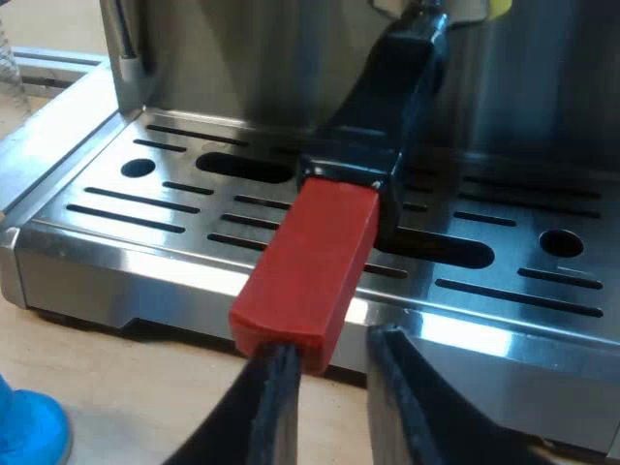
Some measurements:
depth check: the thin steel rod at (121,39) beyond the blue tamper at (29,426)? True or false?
true
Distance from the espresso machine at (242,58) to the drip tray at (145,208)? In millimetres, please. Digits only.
102
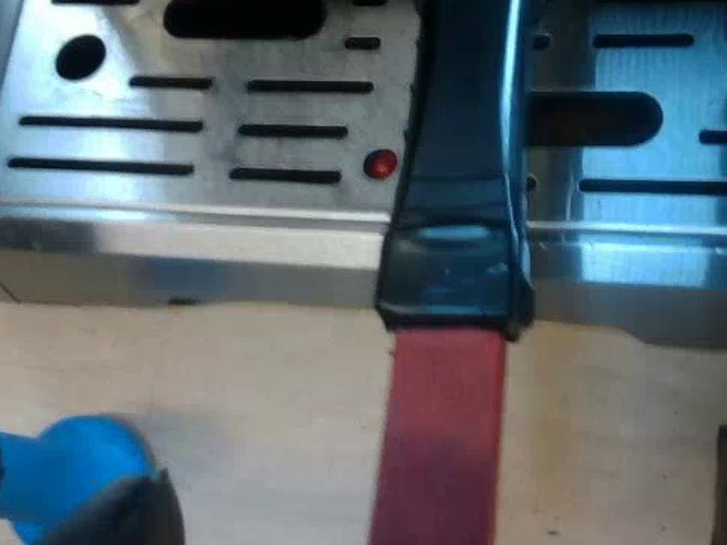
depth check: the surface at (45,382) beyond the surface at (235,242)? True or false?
true
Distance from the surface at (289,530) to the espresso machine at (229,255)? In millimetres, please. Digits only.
96
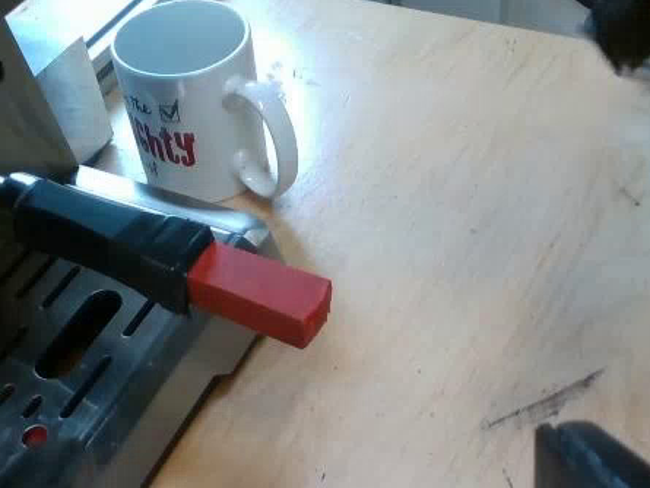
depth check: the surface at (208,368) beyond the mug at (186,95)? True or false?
false
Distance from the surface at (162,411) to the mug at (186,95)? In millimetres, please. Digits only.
187
